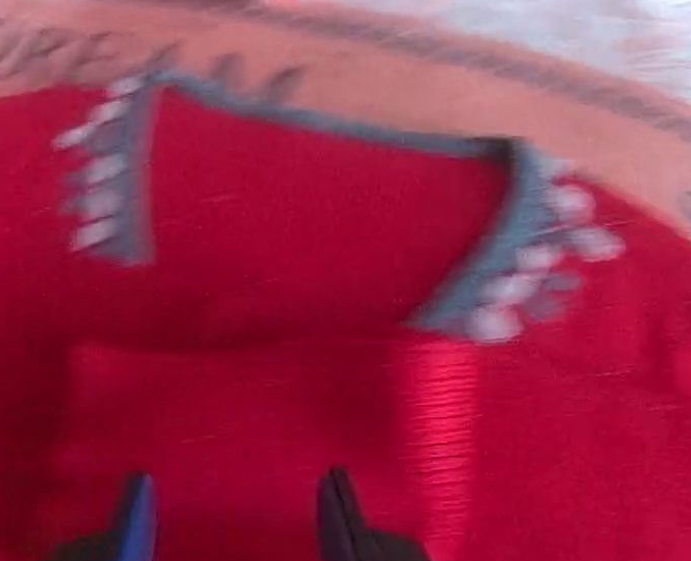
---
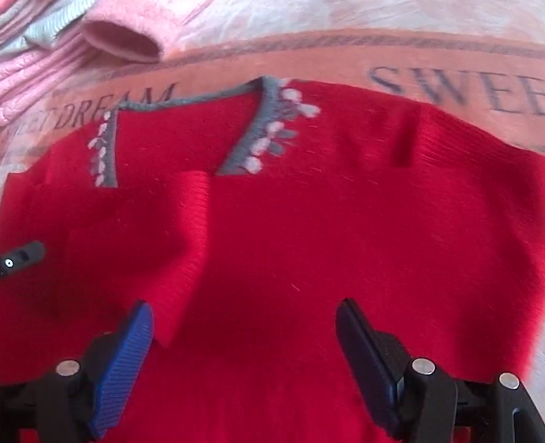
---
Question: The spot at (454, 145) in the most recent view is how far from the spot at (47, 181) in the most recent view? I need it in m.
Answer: Approx. 0.372 meters

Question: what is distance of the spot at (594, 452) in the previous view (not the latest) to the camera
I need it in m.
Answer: Approx. 0.177 meters

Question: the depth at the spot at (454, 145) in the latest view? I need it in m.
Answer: Approx. 0.164 meters

